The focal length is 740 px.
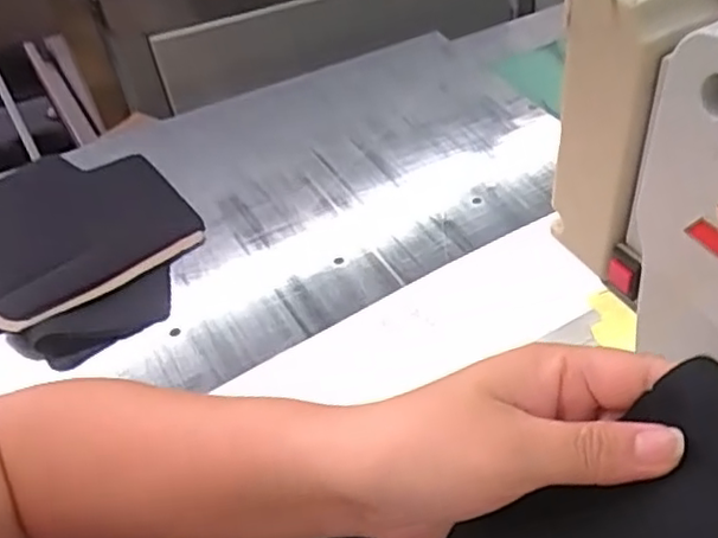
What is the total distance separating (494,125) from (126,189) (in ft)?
0.99

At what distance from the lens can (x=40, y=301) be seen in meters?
0.53

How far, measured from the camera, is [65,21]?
996 millimetres

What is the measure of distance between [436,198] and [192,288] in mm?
186

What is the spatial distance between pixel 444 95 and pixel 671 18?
46.7 cm

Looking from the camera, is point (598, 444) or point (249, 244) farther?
point (249, 244)

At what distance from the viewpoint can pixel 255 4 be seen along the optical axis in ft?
3.39

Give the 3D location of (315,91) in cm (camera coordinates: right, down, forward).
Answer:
(-3.4, -15.9, 71.4)

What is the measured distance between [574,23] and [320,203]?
0.33 m

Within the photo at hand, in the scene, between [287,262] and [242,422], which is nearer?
[242,422]

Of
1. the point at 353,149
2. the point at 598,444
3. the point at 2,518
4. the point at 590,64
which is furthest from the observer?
the point at 353,149

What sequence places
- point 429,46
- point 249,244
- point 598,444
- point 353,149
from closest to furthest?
point 598,444
point 249,244
point 353,149
point 429,46

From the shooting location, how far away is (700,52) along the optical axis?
0.22 meters

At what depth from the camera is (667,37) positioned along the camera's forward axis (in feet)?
0.80

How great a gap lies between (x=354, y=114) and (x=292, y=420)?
0.45m

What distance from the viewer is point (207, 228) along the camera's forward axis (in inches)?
22.42

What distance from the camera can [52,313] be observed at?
51.3 centimetres

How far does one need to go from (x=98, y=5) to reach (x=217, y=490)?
0.83 meters

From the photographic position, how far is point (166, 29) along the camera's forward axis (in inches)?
40.07

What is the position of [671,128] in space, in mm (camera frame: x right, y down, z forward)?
(109, -49, 248)

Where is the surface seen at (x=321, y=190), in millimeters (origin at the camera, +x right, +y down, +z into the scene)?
(-24, -58, 585)

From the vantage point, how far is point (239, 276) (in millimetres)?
542
